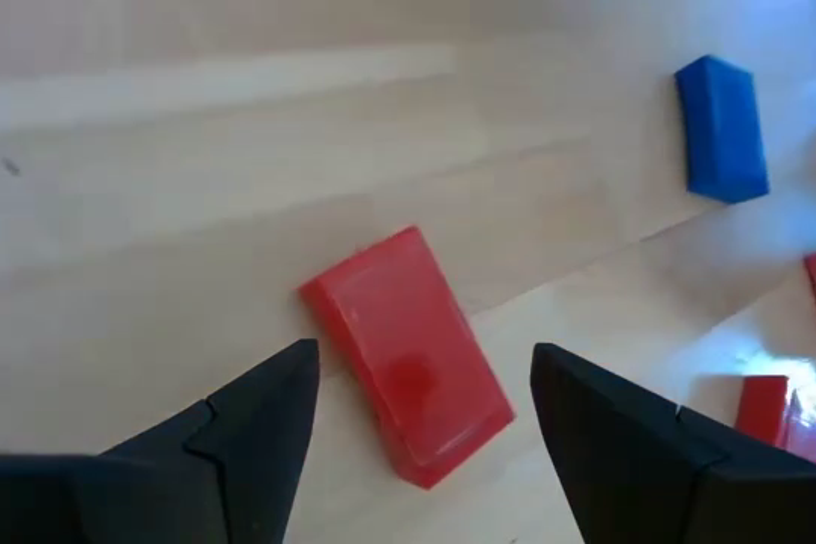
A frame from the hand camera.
Question: If a card slides sideways across the lens and the small blue block at (717, 92) is still visible after the red charger block at (381, 301) is hidden, which side did the card come from, right or left?
Answer: Left

Question: Flicking between left and right images of a stereo camera here, which would appear to jump less: the small blue block at (717, 92) or the red charger block at (381, 301)?
Answer: The small blue block

Question: If a scanner moves across this frame right to left, which of the small blue block at (717, 92) or the red charger block at (381, 301) gets scanned earlier?
Answer: The small blue block

Question: When painting this scene from back to front, would the small blue block at (717, 92) be painted after the red charger block at (381, 301)?
Answer: No

